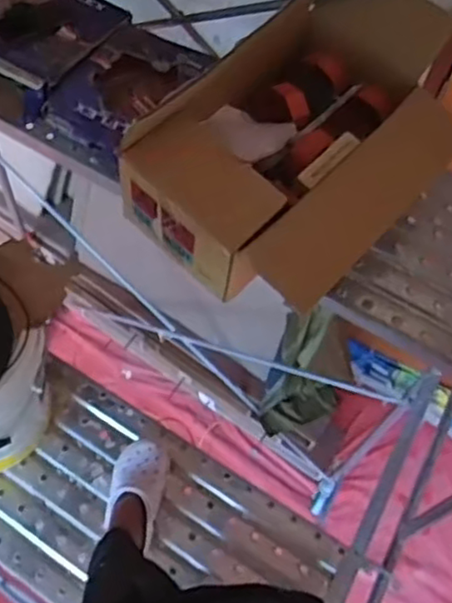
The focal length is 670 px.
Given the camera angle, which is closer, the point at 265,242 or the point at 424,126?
the point at 265,242

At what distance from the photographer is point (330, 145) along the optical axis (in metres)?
1.104

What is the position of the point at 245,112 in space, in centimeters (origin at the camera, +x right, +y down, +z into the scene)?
(3.5, -34.5, 118.0)

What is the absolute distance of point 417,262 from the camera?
1.178 metres

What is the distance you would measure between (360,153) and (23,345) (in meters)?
0.641

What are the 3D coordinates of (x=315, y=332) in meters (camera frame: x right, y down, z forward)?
(0.346, 0.109, 2.664)

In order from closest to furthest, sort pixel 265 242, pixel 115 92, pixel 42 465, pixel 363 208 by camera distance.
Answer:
pixel 265 242, pixel 363 208, pixel 115 92, pixel 42 465

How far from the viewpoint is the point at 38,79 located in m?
1.193

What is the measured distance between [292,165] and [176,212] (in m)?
0.266

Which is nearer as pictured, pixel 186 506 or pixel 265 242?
pixel 265 242

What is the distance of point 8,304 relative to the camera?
1.113 meters

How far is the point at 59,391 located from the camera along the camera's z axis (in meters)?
1.443

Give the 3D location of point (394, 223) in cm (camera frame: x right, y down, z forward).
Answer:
(29.8, -14.2, 118.0)

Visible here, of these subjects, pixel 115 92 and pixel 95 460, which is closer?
pixel 115 92

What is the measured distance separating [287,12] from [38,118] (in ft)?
1.664

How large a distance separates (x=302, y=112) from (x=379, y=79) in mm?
148

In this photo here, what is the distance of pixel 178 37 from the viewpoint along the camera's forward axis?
4.570 ft

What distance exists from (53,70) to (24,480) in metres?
0.811

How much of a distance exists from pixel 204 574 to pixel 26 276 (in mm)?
652

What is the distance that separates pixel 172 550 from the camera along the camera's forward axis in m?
1.330

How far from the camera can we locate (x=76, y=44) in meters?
1.227

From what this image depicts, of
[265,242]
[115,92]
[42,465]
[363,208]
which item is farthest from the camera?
[42,465]

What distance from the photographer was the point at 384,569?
1337 mm
